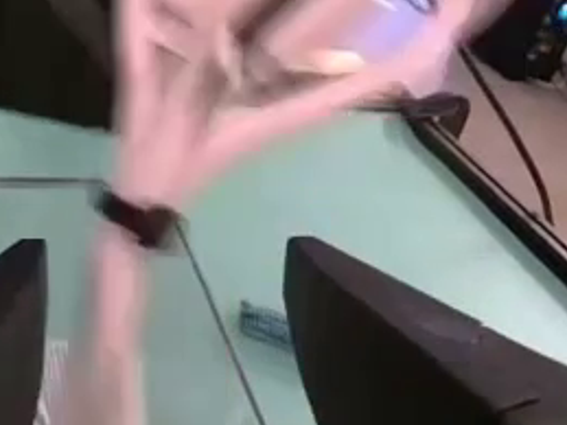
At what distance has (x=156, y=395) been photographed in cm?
37.2

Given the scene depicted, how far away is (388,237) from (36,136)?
0.281 meters

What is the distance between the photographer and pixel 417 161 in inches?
26.45

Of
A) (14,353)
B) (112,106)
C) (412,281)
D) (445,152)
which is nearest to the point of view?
(14,353)

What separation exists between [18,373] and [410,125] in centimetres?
67.4

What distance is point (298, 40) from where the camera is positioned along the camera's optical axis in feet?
0.334

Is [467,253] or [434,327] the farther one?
[467,253]

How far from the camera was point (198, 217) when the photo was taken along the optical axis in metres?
0.512

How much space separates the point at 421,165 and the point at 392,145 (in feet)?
0.113

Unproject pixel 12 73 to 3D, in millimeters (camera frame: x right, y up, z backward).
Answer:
(-46, 23, -113)

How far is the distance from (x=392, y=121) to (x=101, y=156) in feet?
1.020

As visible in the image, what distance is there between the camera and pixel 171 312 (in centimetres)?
42.6

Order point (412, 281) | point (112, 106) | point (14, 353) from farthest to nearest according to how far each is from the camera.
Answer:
point (412, 281), point (112, 106), point (14, 353)

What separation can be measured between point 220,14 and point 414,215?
0.510m

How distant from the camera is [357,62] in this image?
0.350 ft

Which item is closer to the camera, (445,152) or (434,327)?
(434,327)

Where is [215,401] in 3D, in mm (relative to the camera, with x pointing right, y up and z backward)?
(-37, -98, -381)

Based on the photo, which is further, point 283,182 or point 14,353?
point 283,182

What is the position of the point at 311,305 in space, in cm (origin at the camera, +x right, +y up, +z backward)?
(0.3, -1.2, -10.1)

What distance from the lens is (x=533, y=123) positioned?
3148 mm

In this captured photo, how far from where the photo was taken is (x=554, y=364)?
0.077 meters

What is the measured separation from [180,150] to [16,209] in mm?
402

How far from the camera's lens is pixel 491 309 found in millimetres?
517
